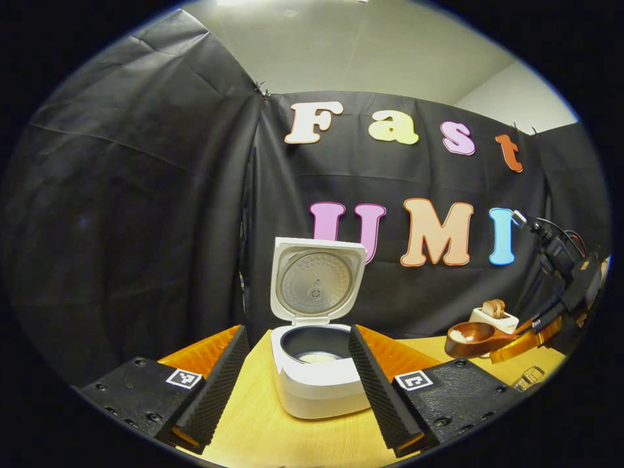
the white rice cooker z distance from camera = 0.22 m
